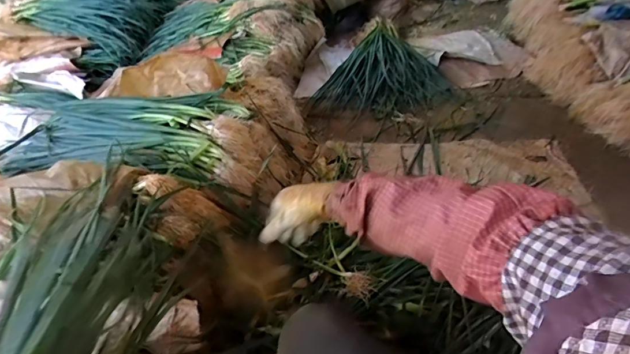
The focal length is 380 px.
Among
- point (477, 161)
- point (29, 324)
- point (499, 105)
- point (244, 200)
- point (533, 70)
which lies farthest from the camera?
point (533, 70)

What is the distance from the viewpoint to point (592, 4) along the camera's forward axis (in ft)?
6.12

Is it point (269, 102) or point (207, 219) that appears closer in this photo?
point (207, 219)

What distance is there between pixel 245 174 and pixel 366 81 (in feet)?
3.30

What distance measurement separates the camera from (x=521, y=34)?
6.950ft

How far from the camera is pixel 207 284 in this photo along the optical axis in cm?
73.7

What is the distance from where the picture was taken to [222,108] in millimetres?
1044

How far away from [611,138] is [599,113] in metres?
0.14

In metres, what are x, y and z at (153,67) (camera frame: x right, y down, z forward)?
(-0.468, -0.318, 1.118)

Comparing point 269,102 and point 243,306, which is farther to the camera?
point 269,102

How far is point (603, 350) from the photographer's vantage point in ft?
0.63

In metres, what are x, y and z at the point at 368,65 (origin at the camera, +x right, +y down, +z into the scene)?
(0.249, -0.518, 1.783)

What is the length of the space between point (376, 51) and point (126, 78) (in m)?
1.13

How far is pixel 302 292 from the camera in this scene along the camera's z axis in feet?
2.71

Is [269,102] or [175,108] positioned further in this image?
[269,102]

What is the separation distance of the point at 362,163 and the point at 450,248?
0.97 m

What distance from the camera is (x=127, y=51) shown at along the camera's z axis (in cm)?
193.4

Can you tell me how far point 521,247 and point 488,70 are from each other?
1737mm

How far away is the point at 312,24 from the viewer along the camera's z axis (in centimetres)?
191.5

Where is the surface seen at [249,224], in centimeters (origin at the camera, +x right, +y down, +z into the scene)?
(-15.3, 11.1, 89.3)

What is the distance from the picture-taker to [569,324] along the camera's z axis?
211 mm

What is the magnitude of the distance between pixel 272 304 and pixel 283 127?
24.19 inches

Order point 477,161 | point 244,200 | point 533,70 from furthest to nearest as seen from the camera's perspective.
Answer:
point 533,70 > point 477,161 > point 244,200
